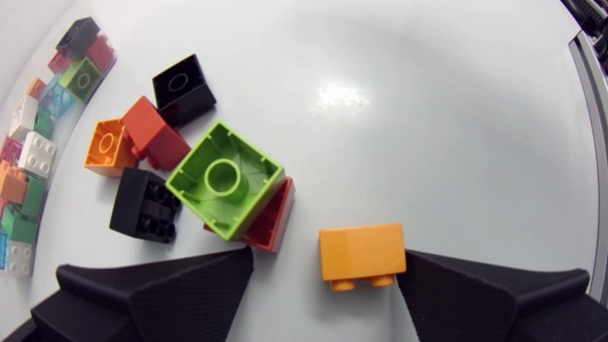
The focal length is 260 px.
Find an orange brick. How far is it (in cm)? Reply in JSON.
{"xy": [362, 251], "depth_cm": 9.2}
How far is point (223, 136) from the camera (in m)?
0.092
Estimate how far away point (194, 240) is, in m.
0.122
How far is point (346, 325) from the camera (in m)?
0.112
